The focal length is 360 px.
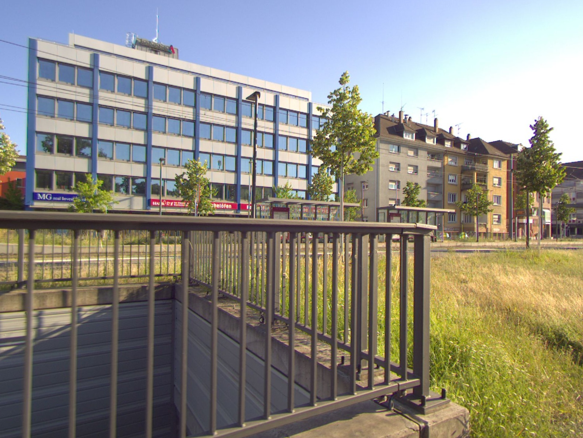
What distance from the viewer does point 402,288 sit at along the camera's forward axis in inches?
291

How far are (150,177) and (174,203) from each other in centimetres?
389

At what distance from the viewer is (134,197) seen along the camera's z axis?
37123 mm

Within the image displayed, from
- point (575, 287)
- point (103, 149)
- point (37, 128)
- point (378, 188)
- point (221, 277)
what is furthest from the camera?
point (378, 188)

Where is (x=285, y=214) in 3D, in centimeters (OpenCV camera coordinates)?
(-41, -30, 2426)

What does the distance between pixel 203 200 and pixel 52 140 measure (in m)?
14.9

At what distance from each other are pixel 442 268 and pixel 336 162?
421 centimetres

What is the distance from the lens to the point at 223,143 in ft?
139

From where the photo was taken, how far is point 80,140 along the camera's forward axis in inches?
1453

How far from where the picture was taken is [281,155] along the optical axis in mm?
46460

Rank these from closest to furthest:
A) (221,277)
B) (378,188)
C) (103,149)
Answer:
1. (221,277)
2. (103,149)
3. (378,188)

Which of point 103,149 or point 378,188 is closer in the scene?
point 103,149

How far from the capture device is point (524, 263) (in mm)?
12735

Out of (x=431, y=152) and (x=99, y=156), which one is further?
(x=431, y=152)

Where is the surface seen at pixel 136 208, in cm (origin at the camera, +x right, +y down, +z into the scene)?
(-1588, -103, 3654)

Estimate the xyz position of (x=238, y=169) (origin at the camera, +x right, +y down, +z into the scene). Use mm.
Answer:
(-6379, -5782, 43278)

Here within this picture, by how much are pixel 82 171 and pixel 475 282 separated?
124 feet

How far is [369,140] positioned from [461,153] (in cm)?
6471

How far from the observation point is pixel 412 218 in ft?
104

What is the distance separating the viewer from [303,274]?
357cm

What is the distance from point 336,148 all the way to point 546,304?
6231mm

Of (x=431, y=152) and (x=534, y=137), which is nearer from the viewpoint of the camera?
(x=534, y=137)

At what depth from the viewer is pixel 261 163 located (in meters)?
45.2
